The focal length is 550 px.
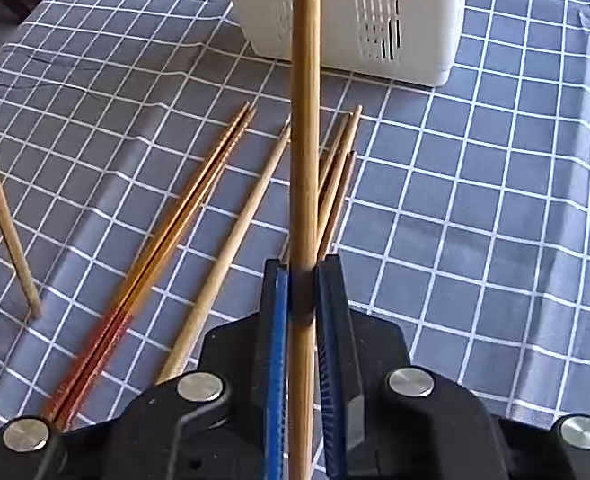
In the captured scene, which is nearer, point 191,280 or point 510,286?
point 510,286

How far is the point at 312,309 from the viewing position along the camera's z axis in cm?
12.1

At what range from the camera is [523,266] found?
0.26 metres

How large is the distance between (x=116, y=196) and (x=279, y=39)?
0.458 ft

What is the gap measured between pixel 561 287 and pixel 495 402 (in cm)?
6.7

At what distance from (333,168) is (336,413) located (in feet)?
0.75

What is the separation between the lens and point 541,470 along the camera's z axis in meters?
0.07

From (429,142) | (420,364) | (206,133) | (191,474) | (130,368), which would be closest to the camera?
(191,474)

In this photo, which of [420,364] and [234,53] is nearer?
[420,364]

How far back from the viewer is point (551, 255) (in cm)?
26.2

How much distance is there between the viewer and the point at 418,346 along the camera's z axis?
259mm

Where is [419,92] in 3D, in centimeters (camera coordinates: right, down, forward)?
(7.6, -8.8, 32.0)

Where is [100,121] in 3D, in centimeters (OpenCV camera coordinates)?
(-13.2, -7.7, 35.2)

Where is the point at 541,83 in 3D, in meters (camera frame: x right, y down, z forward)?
(0.152, -0.092, 0.307)

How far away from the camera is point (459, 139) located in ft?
0.99

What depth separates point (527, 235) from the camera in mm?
270

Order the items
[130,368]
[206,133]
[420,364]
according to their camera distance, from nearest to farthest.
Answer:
[420,364], [130,368], [206,133]

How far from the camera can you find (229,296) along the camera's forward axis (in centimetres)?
28.6

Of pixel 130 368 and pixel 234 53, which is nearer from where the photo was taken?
pixel 130 368

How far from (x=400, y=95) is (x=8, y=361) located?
11.09 inches

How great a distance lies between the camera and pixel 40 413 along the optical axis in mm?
269

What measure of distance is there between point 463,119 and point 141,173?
0.642ft

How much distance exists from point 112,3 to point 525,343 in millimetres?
392
